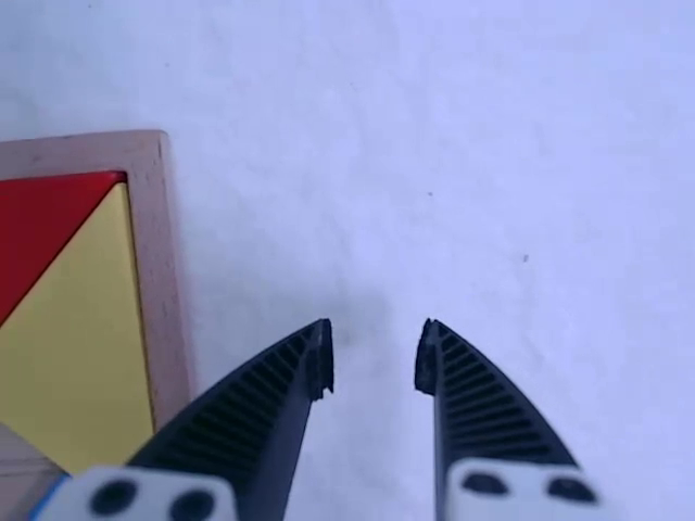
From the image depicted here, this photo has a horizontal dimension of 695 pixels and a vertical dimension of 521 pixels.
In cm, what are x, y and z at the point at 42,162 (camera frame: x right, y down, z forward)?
(-7.8, -2.4, 12.1)

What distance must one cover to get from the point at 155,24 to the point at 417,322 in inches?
4.14

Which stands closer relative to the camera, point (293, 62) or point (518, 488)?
point (518, 488)

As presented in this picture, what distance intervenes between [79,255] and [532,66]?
128 millimetres

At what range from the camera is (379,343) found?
0.456 feet

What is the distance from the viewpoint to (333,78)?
0.130 meters

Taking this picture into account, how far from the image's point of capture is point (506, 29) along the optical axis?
0.131 m

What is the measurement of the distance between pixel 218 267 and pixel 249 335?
0.068ft

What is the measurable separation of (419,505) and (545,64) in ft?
0.426

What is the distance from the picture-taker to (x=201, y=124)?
0.130 metres

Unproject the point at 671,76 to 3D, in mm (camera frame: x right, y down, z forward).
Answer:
(86, -51, 135)

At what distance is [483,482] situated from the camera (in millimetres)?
75

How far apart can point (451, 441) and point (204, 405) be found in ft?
0.151

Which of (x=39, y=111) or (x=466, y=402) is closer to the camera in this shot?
(x=466, y=402)

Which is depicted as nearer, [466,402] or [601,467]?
[466,402]

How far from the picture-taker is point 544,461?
0.081 meters

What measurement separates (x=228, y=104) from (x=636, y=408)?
0.475ft

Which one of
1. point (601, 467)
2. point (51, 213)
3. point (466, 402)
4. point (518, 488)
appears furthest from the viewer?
point (601, 467)

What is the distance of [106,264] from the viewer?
0.124 m

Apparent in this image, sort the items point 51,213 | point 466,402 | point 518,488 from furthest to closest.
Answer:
point 51,213 > point 466,402 > point 518,488

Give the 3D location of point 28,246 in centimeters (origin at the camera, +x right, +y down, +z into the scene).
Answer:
(-8.2, -0.3, 12.3)

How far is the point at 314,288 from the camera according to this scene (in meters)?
0.136

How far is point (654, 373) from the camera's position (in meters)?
0.144
